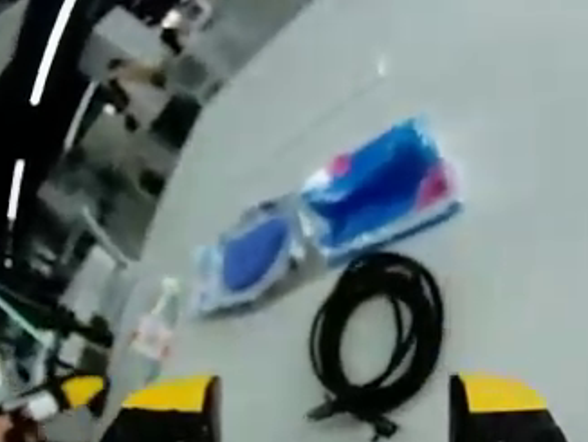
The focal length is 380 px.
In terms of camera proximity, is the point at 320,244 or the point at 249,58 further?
the point at 249,58

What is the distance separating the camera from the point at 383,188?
0.29 metres

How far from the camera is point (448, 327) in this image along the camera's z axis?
0.676 feet

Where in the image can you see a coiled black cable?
(376, 334)

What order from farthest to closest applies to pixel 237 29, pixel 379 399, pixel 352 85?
pixel 237 29
pixel 352 85
pixel 379 399

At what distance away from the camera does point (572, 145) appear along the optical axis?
0.19m

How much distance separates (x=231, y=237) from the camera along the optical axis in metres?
0.47

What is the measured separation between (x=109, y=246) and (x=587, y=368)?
1.80 m

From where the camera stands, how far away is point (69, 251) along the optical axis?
181.42 inches

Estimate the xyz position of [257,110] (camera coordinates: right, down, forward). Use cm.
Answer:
(-7.2, -20.9, 70.8)

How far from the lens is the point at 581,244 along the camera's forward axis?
0.525 ft

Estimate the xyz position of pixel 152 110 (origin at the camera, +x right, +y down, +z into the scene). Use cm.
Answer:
(-132.7, -100.2, 327.6)

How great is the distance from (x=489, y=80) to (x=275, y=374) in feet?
1.00

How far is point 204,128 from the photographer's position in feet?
3.38

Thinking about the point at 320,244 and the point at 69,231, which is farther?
the point at 69,231

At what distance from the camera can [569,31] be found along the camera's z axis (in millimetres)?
218

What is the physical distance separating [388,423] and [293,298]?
16.3 cm

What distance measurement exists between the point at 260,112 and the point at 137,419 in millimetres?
657
